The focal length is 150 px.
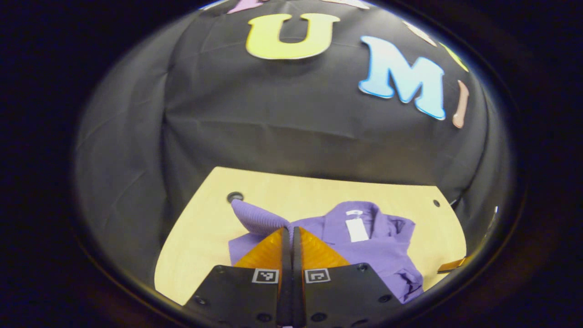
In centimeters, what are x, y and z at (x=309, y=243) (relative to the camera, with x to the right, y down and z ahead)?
(1.4, 7.0, 10.3)

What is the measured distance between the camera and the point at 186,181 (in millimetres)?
804

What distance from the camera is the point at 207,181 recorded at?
1.667 ft

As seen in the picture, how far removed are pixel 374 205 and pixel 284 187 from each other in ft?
1.059

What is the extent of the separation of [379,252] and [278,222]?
0.324m

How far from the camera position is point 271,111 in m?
0.510

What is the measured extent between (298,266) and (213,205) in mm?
435

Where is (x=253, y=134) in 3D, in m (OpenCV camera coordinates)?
(-0.159, -0.153, 0.568)

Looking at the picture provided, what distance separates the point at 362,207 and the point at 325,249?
389mm

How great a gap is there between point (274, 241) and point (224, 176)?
1.714 feet

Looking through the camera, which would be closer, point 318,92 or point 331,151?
point 318,92

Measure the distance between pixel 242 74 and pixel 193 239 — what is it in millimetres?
674

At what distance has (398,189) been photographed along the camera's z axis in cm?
51.9

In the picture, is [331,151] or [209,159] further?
[209,159]

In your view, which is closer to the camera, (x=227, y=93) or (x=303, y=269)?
(x=303, y=269)

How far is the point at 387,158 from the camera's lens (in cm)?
50.7

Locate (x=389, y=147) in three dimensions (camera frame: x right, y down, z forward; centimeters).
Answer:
(38.6, -8.9, 48.0)

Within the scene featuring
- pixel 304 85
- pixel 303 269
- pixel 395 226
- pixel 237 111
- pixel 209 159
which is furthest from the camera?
pixel 209 159

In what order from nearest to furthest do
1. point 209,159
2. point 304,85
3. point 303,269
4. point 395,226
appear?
1. point 303,269
2. point 395,226
3. point 304,85
4. point 209,159

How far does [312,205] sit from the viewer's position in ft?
1.480

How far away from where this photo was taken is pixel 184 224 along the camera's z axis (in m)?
0.318

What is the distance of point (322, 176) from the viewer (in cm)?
60.2

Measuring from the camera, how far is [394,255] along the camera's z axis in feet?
0.774
